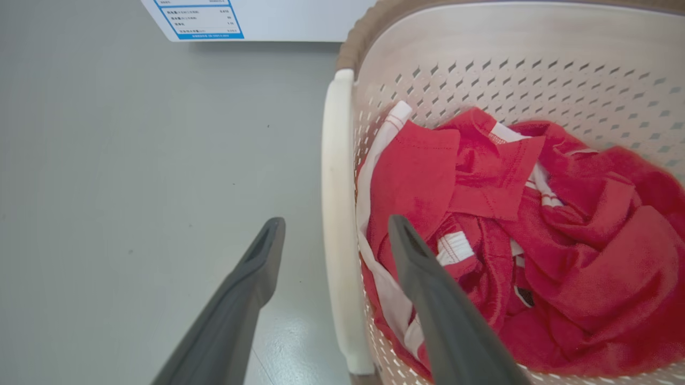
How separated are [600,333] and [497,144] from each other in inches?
6.55

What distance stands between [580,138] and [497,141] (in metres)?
0.089

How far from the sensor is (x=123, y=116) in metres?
0.285

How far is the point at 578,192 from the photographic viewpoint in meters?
0.219

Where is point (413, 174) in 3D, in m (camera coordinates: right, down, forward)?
(0.057, -0.024, 0.205)

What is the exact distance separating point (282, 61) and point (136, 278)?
282 millimetres

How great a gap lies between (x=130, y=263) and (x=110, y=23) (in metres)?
0.308

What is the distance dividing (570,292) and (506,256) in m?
0.050

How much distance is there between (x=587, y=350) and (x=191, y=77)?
454 millimetres

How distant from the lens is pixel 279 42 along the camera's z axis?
1.027ft

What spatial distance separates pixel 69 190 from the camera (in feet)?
0.862

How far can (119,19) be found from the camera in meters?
0.314

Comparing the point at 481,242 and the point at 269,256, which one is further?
the point at 481,242

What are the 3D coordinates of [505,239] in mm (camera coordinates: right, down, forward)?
(145, 31, 228)

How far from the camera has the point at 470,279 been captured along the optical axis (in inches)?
8.56

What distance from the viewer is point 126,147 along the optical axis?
0.910 feet

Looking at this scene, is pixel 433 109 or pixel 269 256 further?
pixel 433 109

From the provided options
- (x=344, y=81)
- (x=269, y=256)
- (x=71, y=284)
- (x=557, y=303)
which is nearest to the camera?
(x=269, y=256)

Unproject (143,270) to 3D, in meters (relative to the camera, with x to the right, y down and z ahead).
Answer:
(-0.194, 0.065, 0.250)

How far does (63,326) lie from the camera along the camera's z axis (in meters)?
0.235

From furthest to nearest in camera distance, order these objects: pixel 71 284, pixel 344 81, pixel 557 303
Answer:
1. pixel 71 284
2. pixel 557 303
3. pixel 344 81

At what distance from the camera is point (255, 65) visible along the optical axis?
305mm

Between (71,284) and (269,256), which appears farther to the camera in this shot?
(71,284)
